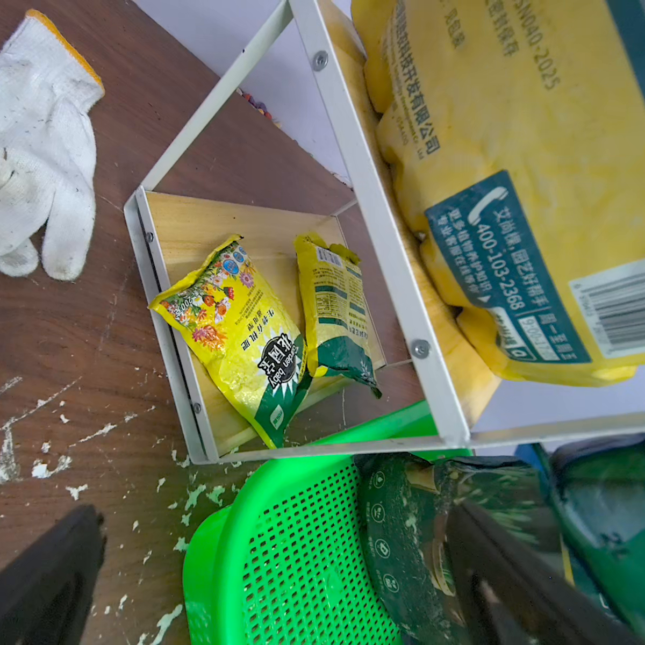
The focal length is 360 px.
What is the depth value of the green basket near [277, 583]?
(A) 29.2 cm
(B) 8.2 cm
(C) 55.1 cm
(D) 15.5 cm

A

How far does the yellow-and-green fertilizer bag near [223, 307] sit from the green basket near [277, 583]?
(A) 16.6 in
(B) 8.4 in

B

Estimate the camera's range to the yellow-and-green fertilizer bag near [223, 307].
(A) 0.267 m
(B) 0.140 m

A

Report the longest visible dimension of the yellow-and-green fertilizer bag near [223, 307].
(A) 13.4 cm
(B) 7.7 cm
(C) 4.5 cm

A

